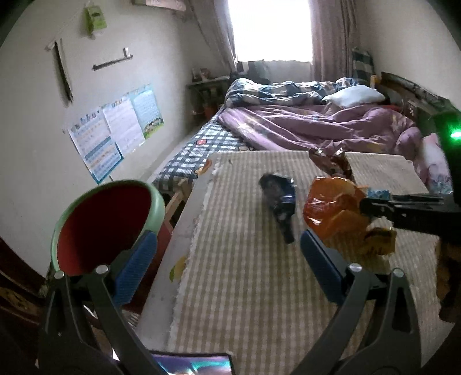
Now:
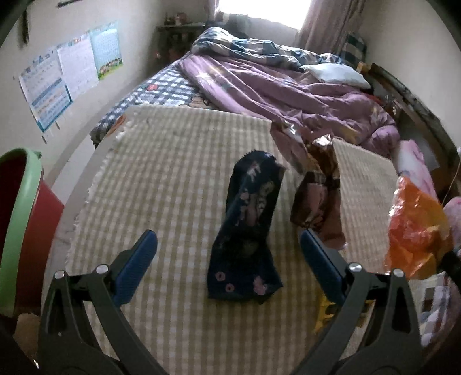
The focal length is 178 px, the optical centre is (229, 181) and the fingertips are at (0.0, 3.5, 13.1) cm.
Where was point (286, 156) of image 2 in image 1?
[322, 168]
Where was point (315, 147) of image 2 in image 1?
[335, 157]
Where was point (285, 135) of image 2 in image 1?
[316, 155]
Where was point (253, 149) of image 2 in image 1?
[302, 169]
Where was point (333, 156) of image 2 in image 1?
[347, 161]
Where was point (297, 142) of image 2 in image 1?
[323, 156]
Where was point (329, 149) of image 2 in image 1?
[343, 156]
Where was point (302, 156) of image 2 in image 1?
[328, 164]
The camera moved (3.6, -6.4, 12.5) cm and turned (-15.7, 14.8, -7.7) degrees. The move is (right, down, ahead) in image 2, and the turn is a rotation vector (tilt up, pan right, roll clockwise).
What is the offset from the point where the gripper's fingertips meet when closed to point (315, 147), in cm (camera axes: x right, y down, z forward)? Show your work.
In image 1: (335, 157)
Lens distortion: significant, but it mostly cancels in the depth
With the camera's turn undone = (335, 157) rotated by (15.7, -14.8, 7.7) degrees = (290, 121)
Disparity in y = 121 - 147 = -26 px
Pixels from centre = 121 - 181 = -60 px
Depth = (focal length * move down - pixels from centre * move ahead) / disparity = (178 * (-6.4) - (-60) * 12.5) / (-26) = (-1139.2 - (-750)) / (-26) = -389.2 / (-26) = 15.0 cm
Right of the camera: about 8.0 cm
Down from the camera: about -3.1 cm
From the fingertips = (right, down, depth) - fingertips = (8.0, -3.1, 15.0) - (0.0, 3.5, 13.1) = (8.0, -6.6, 1.9) cm
Between the fingers? no
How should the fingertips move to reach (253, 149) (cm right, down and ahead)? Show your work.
In image 1: (302, 169)
Lens distortion: small
With the camera's turn undone = (302, 169) rotated by (15.7, -14.8, 7.7) degrees = (259, 127)
Disparity in y = 127 - 149 = -22 px
Pixels from centre = 127 - 181 = -54 px
Depth = (focal length * move down - pixels from centre * move ahead) / disparity = (178 * (-6.4) - (-54) * 12.5) / (-22) = (-1139.2 - (-675)) / (-22) = -464.2 / (-22) = 21.1 cm
Right of the camera = (x - centre x) * depth / focal length = (253 - 229) * 21.1 / 178 = 2.8 cm
Down from the camera = (y - centre y) * depth / focal length = (149 - 181) * 21.1 / 178 = -3.8 cm
From the fingertips = (right, down, depth) - fingertips = (2.8, -3.8, 21.1) - (0.0, 3.5, 13.1) = (2.8, -7.3, 8.0) cm
Between the fingers? no
